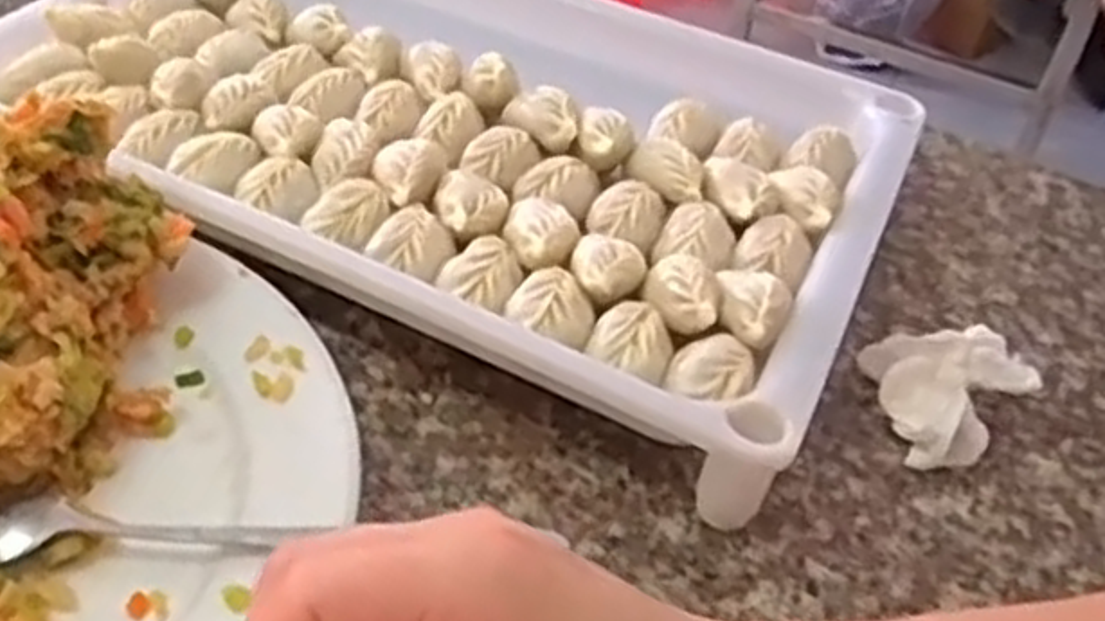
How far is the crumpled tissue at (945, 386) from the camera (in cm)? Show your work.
Opposite edges: (894, 433), (1034, 367)
Physical size: about 5.6 cm
Size in the image = sqrt((1034 - 894)^2 + (433 - 367)^2) = 155 px
Focal length: about 1210 px
Depth = focal length * physical size / size in the image = 1210 * 5.6 / 155 = 43.7 cm
